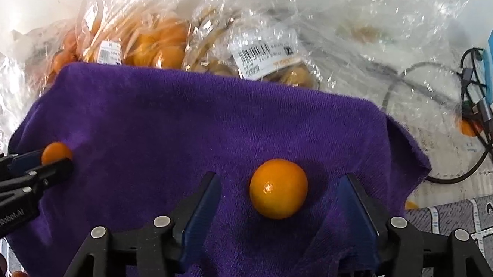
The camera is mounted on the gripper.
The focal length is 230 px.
[request] Edge to edge, how wide is the round orange kumquat at pixel 278,188, in mm? Answer in JSON.
[reply] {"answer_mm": 32}
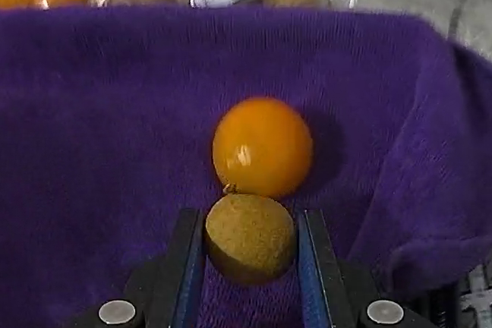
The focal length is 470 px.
[request] Edge to edge, how wide is the small brownish-green fruit at pixel 249,238, in mm? Answer in JSON.
[reply] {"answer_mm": 21}
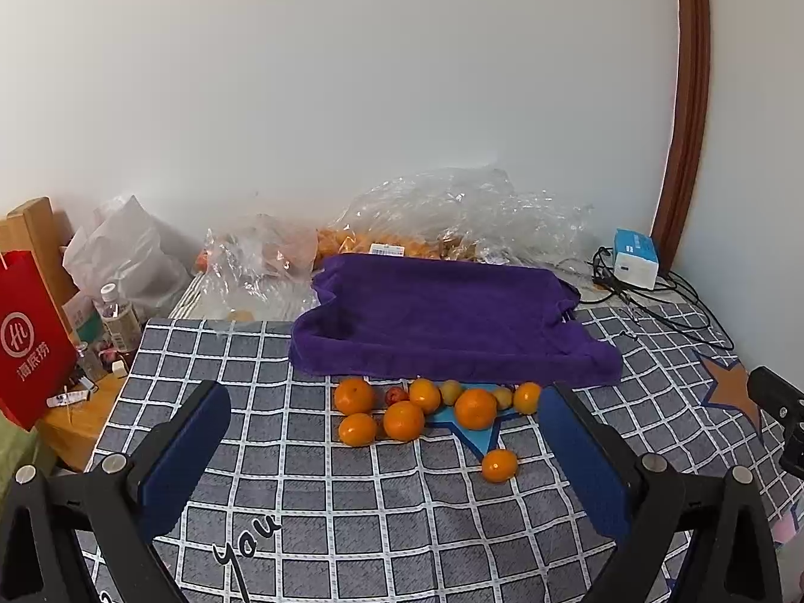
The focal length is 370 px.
[request] Edge to edge, how wide is the orange at pixel 403,420, in mm? Answer in JSON.
[reply] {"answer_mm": 39}
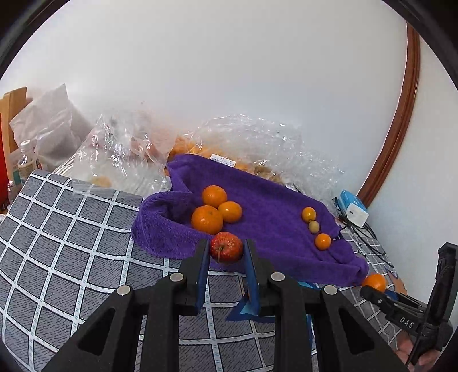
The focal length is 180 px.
[request] Edge to edge, how wide is the small red apple at pixel 226,247, in mm? Answer in JSON.
[reply] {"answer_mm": 21}
